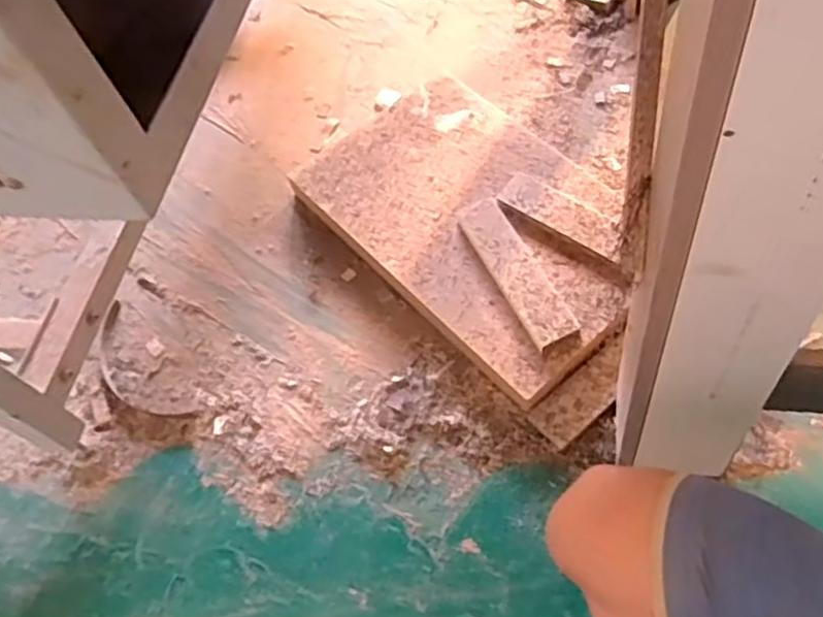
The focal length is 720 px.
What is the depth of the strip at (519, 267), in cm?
101.7
